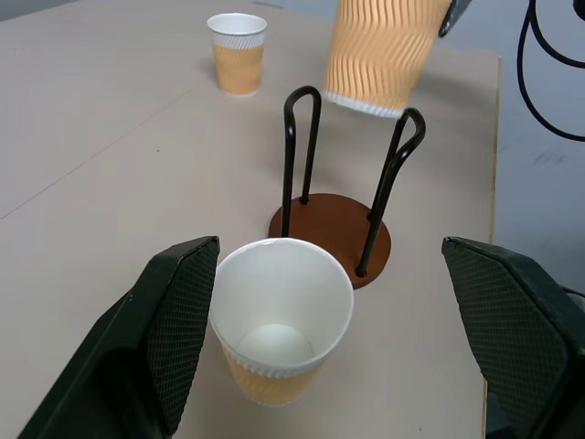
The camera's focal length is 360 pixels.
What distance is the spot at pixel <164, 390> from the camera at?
That's 0.066 m.
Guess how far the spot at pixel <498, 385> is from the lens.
It's 0.077 m away.
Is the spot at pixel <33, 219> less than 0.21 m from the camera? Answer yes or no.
no
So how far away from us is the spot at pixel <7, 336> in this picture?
Depth: 0.238 m.
